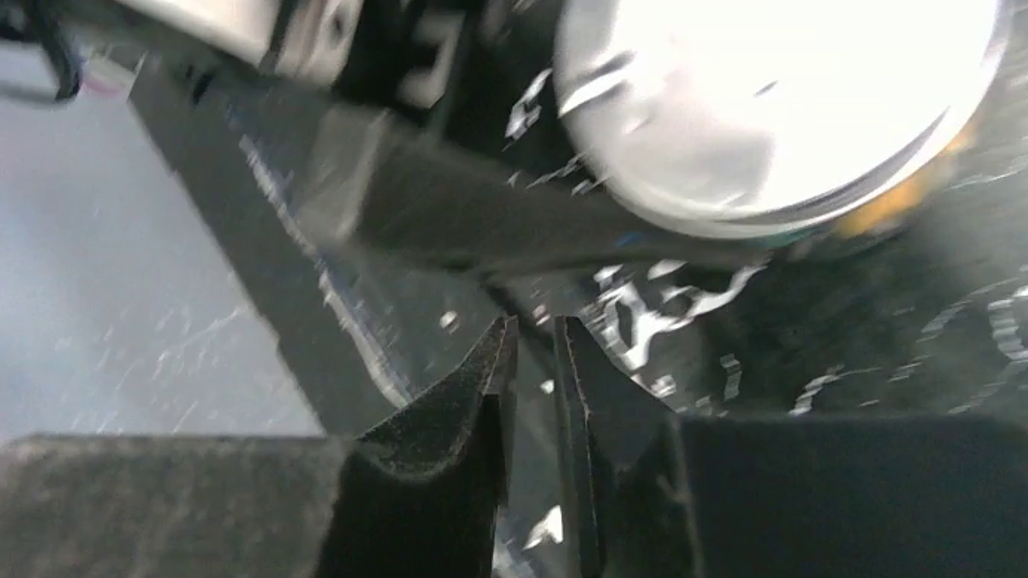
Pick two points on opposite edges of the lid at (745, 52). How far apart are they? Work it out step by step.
Physical size ≈ 8.0 cm
Edge pixels: (557, 52), (985, 52)
Apparent size = 985 − 557 = 428 px
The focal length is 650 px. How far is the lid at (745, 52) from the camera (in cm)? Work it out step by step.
Depth = focal length × physical size ÷ apparent size = 650 × 8.0 ÷ 428 = 12.1 cm
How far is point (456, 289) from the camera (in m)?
0.262
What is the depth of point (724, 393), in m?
0.206
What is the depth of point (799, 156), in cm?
11.5
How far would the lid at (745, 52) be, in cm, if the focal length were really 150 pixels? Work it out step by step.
Depth = focal length × physical size ÷ apparent size = 150 × 8.0 ÷ 428 = 2.8 cm
